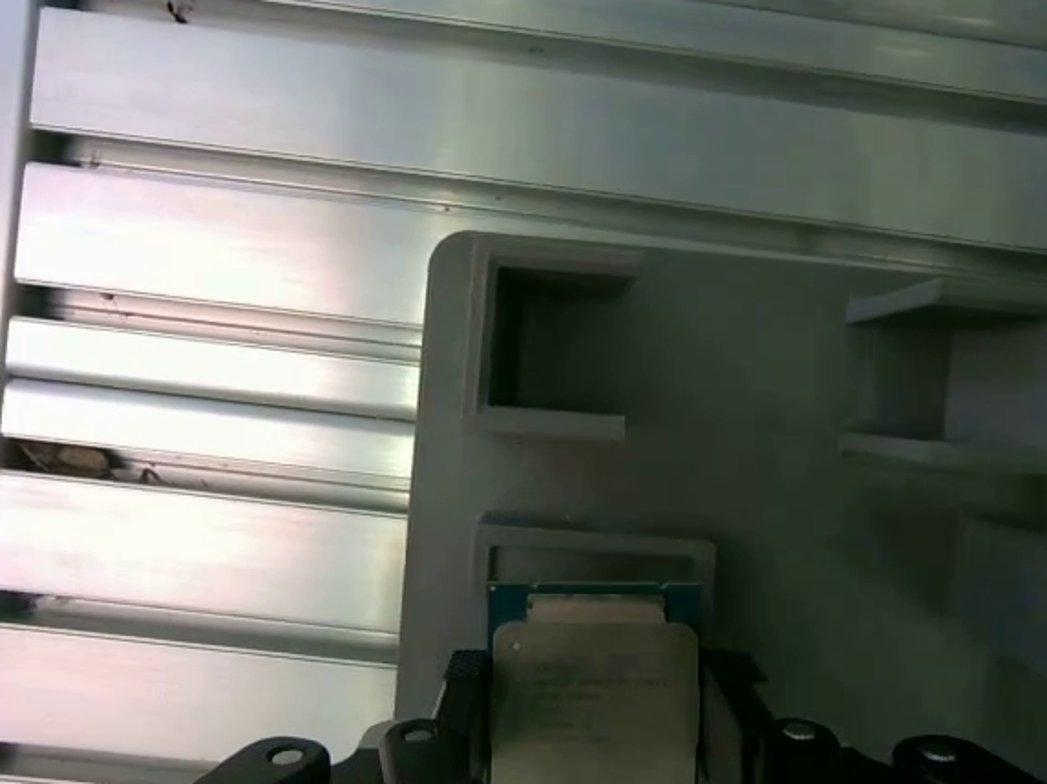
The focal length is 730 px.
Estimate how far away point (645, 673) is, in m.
0.148
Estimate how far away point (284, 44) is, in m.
0.184
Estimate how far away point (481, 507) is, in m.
0.181
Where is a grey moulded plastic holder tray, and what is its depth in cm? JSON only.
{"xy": [972, 370], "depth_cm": 17.3}
